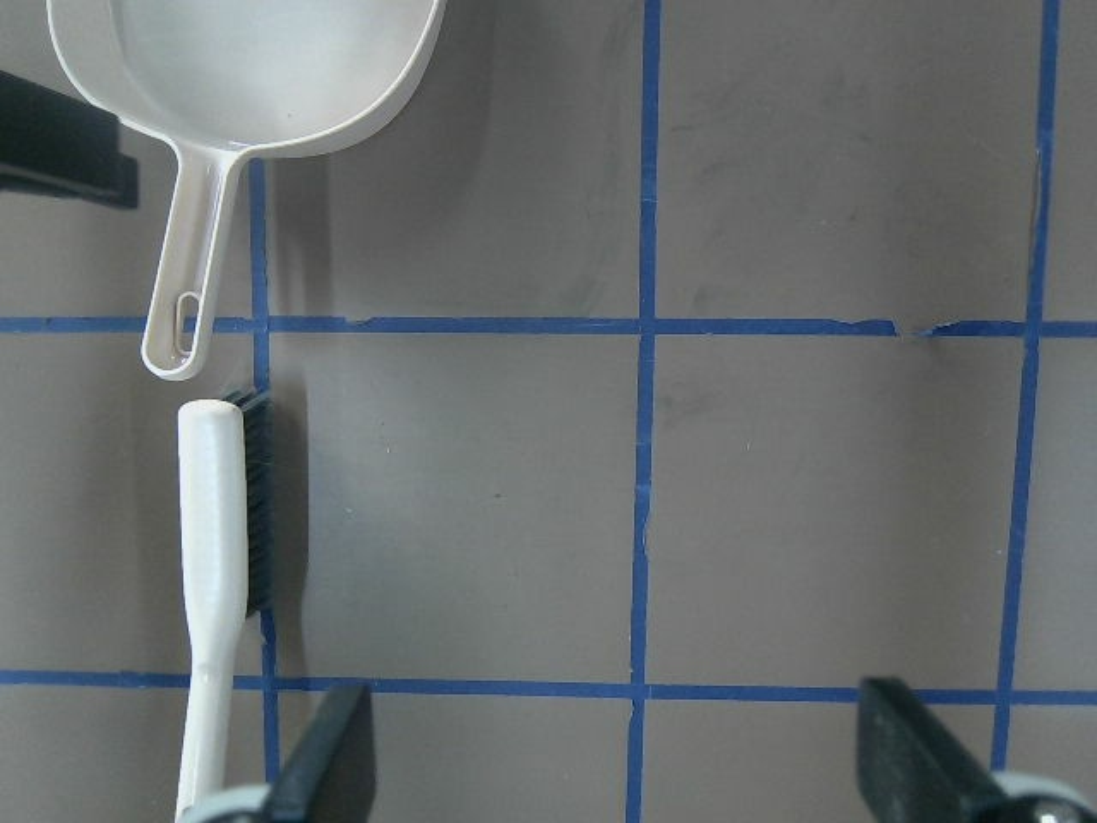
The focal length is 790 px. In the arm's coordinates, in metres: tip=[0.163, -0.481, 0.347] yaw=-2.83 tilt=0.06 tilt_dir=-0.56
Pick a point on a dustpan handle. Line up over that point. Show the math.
Dustpan handle: at (189, 278)
Spot straight below the gripper: (594, 476)
Offset right in the picture ≈ -0.228 m
Offset up in the picture ≈ 0.123 m
Picture right, in the arm's axes = (cos(yaw), sin(yaw)) = (cos(-2.83), sin(-2.83)) = (-0.952, -0.307)
Picture up, in the arm's axes = (-sin(yaw), cos(yaw)) = (0.307, -0.952)
Move = offset right * picture right + offset up * picture up = -0.228 * (-0.952, -0.307) + 0.123 * (0.307, -0.952) = (0.255, -0.047) m
Target = tip + move = (0.163, -0.481) + (0.255, -0.047) = (0.418, -0.528) m
Length of the move = sqrt(0.255^2 + (-0.047)^2) = 0.259 m
Lined up already (within 0.02 m)? 0.259 >= 0.02, so no
